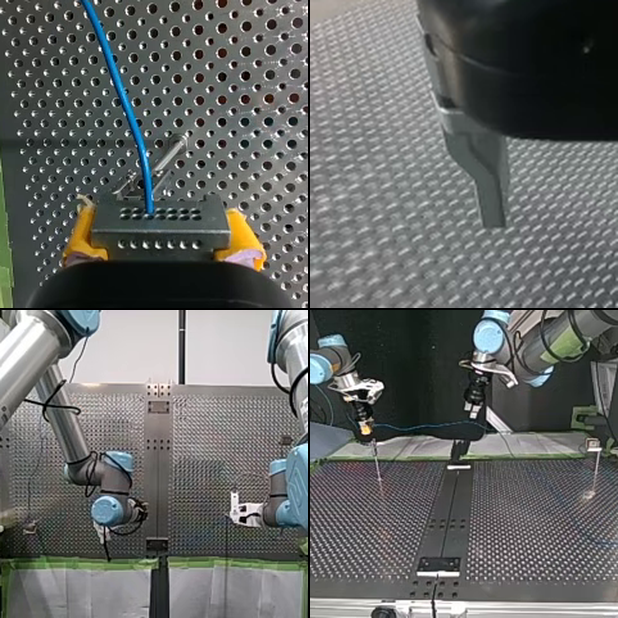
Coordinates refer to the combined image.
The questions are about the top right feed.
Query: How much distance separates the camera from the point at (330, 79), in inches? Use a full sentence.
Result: Seen from the camera, the point at (330, 79) lies at a depth of 27.5 in.
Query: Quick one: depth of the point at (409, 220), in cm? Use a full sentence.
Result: Along the camera's viewing axis, the point at (409, 220) is 53.4 cm out.
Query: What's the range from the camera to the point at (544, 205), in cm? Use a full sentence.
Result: Along the camera's viewing axis, the point at (544, 205) is 58.4 cm out.
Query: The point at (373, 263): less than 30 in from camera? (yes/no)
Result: yes
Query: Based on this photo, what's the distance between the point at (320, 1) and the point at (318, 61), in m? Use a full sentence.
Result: Going straight from the point at (320, 1) to the point at (318, 61) covers 0.166 m.
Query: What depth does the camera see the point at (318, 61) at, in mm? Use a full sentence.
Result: From where the picture was taken, the point at (318, 61) is about 726 mm away.
